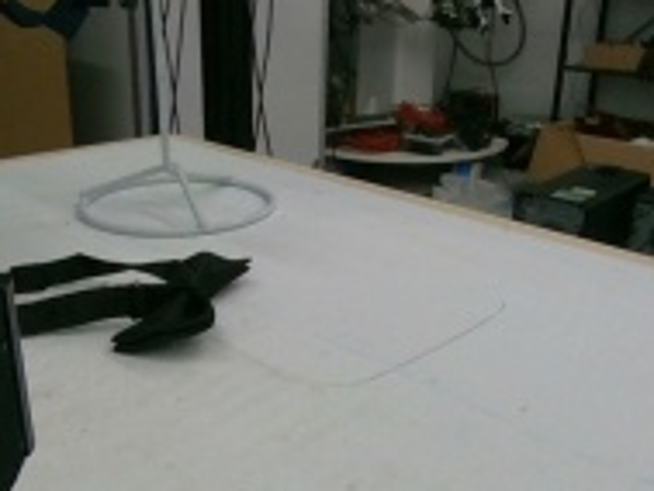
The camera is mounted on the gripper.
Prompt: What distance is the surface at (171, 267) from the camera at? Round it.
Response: About 38 centimetres.

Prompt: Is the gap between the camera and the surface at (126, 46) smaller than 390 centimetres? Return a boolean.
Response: True

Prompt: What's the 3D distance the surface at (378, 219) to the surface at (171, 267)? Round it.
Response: Estimated: 18 centimetres.

